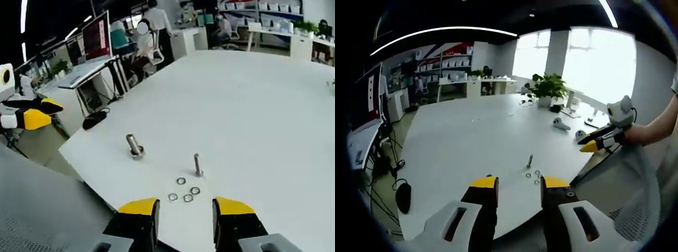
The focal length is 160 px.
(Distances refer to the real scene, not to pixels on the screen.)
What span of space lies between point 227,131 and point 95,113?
1.651 ft

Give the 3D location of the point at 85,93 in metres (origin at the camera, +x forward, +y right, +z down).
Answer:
(2.548, -1.463, -0.579)

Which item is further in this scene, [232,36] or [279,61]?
[232,36]

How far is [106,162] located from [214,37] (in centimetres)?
431.7

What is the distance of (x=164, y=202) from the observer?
27.4cm

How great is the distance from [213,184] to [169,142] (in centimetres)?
16.2

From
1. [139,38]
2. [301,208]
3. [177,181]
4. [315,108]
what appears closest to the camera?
[301,208]

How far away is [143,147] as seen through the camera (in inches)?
16.25

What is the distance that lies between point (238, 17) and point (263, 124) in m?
5.40

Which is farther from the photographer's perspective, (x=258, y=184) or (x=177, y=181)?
(x=177, y=181)

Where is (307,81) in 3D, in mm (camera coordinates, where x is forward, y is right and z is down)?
(491, 622, -207)

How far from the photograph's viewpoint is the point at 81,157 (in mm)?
440

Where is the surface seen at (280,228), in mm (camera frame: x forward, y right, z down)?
(169, 178, 167)

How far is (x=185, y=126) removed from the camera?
443 mm

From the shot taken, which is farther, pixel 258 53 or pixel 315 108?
pixel 258 53

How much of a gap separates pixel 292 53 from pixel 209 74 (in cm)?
246.2

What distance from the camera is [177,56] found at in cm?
350.1

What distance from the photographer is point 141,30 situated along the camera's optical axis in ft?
7.87

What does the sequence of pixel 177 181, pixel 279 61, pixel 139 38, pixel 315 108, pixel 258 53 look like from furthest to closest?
pixel 139 38, pixel 258 53, pixel 279 61, pixel 315 108, pixel 177 181

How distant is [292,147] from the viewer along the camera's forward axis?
0.28 m

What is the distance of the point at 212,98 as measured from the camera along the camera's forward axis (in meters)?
0.53

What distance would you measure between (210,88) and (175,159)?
0.36 m

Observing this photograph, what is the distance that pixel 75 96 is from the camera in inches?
77.89
